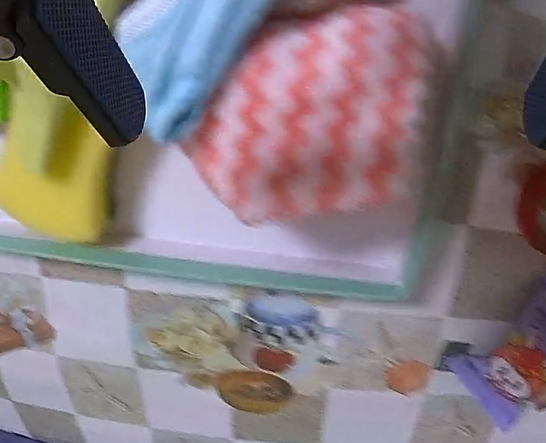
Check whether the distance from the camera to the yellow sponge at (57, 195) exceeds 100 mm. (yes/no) yes
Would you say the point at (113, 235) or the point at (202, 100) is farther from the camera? the point at (113, 235)
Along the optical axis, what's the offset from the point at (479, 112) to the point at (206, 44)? -56 mm
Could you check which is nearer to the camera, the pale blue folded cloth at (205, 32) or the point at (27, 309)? the pale blue folded cloth at (205, 32)
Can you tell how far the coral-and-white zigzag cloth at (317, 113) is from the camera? 168 mm
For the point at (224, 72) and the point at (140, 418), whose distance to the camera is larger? the point at (140, 418)
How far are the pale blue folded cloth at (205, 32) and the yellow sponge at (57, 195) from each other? 120 mm
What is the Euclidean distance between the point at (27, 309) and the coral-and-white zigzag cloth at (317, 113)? 249 mm
